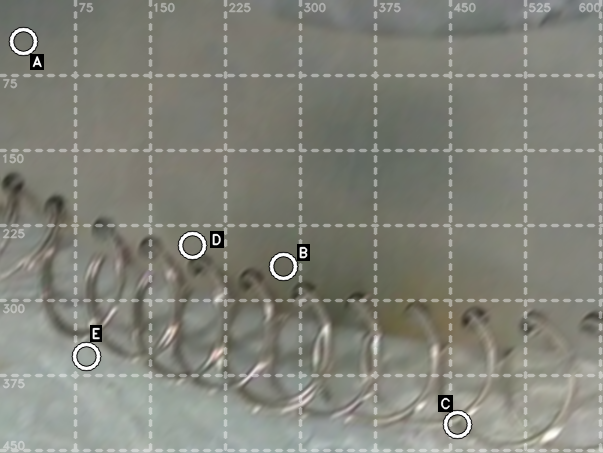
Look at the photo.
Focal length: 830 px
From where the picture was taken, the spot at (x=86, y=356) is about 15.9 cm away.
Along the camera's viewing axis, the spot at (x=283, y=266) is 15.2 cm out.
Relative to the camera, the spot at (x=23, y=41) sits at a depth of 15.2 cm.
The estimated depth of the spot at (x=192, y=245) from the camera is 15.4 cm.
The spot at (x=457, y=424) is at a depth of 15.2 cm.
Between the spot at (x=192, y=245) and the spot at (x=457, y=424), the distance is 5.7 cm.
